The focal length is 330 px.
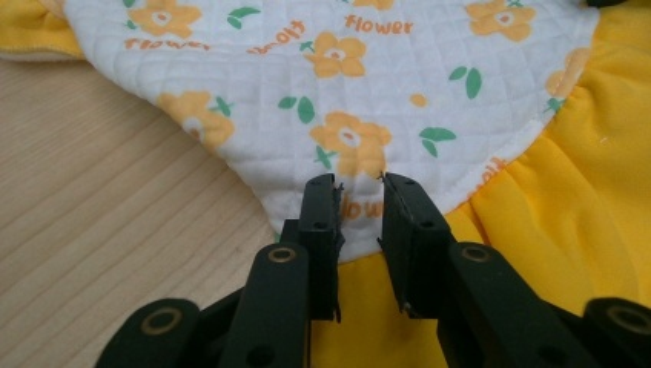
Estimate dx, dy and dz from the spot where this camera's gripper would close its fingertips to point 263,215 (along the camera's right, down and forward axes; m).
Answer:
(-0.033, 0.004, 0.009)

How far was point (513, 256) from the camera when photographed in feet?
0.325

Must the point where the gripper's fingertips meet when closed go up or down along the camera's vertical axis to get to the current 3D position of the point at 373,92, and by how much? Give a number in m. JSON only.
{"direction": "up", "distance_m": 0.043}

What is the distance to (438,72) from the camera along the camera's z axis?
135 millimetres

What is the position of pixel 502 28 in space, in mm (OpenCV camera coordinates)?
(76, -67, 141)

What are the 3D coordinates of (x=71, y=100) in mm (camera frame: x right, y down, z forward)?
(-109, -36, 142)

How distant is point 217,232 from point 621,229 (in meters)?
0.140

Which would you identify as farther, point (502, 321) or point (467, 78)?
point (467, 78)

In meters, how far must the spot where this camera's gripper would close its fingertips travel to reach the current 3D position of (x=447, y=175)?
0.035

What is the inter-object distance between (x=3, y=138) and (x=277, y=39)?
11.7 centimetres

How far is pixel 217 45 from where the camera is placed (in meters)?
0.131

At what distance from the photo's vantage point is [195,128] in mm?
111

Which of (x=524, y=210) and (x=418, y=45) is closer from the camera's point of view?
(x=524, y=210)

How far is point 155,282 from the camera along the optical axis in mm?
112

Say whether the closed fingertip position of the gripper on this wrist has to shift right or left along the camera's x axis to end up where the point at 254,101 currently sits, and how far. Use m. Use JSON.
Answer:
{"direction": "left", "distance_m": 0.032}

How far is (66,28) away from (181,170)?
0.091 meters

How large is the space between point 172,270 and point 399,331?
0.253 ft

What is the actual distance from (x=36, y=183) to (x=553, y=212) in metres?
0.189

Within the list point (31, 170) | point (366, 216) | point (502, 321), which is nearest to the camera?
point (502, 321)

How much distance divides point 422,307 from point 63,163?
0.141 metres

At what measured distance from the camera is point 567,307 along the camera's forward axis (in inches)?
3.29

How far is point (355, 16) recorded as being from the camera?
5.83 inches

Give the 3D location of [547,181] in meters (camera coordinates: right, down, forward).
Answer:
(0.080, -0.001, 0.119)

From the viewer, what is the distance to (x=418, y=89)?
0.133m

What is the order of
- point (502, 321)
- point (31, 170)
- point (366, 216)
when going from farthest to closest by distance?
point (31, 170) > point (366, 216) > point (502, 321)

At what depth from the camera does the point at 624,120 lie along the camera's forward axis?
120 mm

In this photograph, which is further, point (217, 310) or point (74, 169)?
point (74, 169)
